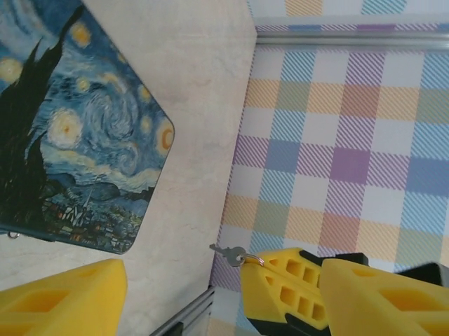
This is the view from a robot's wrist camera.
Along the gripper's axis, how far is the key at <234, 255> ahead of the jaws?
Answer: Still 0.072 meters.
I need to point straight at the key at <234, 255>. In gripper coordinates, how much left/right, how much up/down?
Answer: Move the gripper 0.009 meters to the right and 0.060 meters down.
